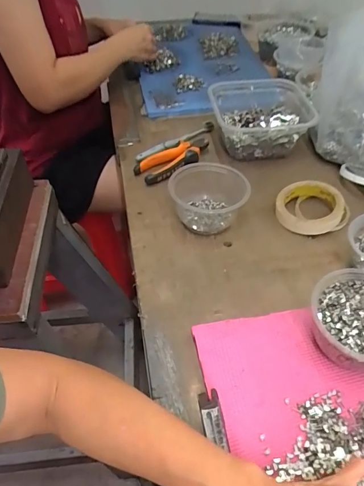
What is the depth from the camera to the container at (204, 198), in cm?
56.9
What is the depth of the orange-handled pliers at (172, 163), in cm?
65.6
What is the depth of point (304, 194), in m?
0.555
